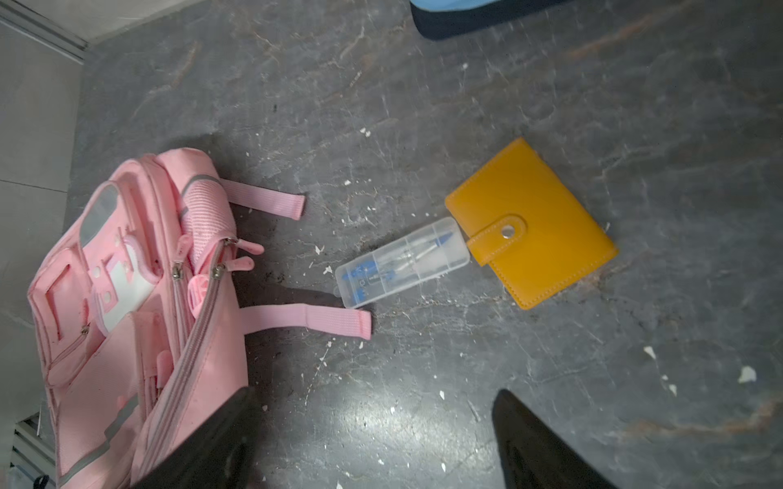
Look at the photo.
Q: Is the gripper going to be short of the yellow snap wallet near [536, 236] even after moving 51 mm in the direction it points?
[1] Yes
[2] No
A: 1
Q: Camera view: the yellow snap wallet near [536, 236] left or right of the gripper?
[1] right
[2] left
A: 1
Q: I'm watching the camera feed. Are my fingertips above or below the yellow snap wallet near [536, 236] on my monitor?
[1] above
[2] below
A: 2
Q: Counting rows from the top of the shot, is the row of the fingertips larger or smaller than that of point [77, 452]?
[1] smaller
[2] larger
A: 1
